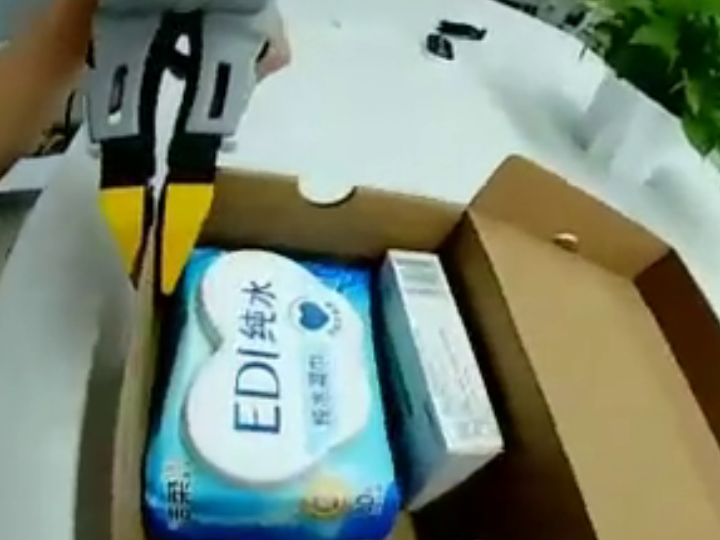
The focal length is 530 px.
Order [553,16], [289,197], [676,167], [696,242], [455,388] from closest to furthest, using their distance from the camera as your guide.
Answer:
[455,388], [289,197], [696,242], [676,167], [553,16]

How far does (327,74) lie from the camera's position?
60.4cm

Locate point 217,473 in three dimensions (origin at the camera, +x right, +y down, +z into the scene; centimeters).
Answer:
(-5.1, 6.6, 16.7)

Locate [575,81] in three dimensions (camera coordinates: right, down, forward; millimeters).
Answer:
(440, -437, 1052)

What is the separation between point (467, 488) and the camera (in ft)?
0.721

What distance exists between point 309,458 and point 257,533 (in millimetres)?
39

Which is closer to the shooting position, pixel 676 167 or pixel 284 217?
pixel 284 217

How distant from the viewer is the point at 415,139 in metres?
0.537

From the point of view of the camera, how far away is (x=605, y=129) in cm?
68.0

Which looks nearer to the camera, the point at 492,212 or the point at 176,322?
the point at 176,322

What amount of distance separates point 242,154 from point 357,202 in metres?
0.197

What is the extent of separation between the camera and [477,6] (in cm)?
136.8

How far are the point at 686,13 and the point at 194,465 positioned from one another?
71.2cm

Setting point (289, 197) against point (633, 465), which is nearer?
point (633, 465)

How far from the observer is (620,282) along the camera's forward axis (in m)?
0.320

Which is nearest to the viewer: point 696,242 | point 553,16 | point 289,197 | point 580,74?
point 289,197

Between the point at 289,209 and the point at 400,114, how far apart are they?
1.160 feet

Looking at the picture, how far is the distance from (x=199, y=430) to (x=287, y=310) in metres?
0.069

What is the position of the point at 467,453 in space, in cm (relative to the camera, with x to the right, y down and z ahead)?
(4.2, 7.2, 19.5)

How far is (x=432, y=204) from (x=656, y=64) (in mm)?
507

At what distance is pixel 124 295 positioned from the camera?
288 millimetres

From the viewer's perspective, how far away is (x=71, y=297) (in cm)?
27.6

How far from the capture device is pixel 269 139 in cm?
45.4
